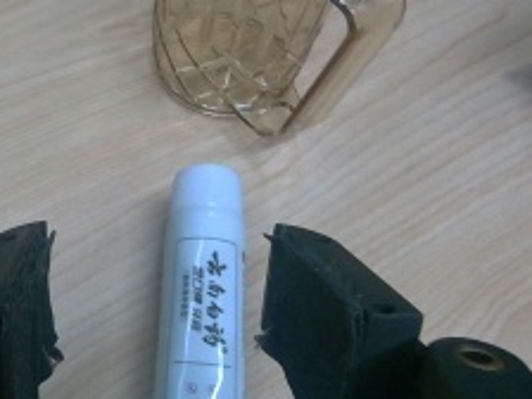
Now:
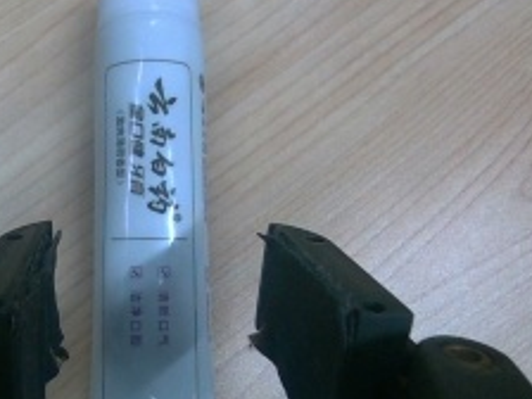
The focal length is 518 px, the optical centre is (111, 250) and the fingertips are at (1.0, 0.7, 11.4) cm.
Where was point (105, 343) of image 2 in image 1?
out of view
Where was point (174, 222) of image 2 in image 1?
[222, 353]
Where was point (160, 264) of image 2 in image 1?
[210, 384]
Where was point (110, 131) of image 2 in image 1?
[177, 284]
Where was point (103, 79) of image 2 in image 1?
[174, 248]
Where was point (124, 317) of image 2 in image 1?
out of view
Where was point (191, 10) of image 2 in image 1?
[237, 207]
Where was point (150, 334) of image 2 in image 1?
out of view
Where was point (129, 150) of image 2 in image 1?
[191, 298]
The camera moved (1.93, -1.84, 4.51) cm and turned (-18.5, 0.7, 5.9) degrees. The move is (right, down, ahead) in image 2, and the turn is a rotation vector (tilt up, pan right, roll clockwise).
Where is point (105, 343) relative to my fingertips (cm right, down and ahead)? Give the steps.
In image 1: out of view, so can't triangulate
Depth ≈ 12.7 cm
Right of the camera = (x − centre x) × depth ÷ focal length = (105 − 111) × 12.7 ÷ 518 = -0.1 cm
Down from the camera = (y − centre y) × depth ÷ focal length = (343 − 250) × 12.7 ÷ 518 = 2.3 cm
From the fingertips = (right, down, depth) − fingertips = (-0.1, 2.3, 12.7) − (1.0, 0.7, 11.4) = (-1.1, 1.6, 1.3) cm
Is that point where the fingertips would close? no
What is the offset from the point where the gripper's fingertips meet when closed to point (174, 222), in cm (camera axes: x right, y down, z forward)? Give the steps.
In image 1: (222, 353)
Lens distortion: small
Without the rotation = (222, 353) rotated by (18.5, -0.7, -5.9) degrees = (216, 173)
Parallax in y = 173 − 222 = -49 px
Pixels from centre = 173 − 250 = -77 px
Depth = (focal length × move down − pixels from centre × move ahead) ÷ parallax = (518 × (-1.84) − (-77) × 4.51) ÷ (-49) = (-953.12 − (-347.27)) ÷ (-49) = -605.85 ÷ (-49) = 12.4 cm
Right of the camera = (x − centre x) × depth ÷ focal length = (174 − 111) × 12.4 ÷ 518 = 1.5 cm
Down from the camera = (y − centre y) × depth ÷ focal length = (222 − 250) × 12.4 ÷ 518 = -0.7 cm
From the fingertips = (right, down, depth) − fingertips = (1.5, -0.7, 12.4) − (1.0, 0.7, 11.4) = (0.5, -1.4, 1.0) cm
Is that point where the fingertips would close? maybe
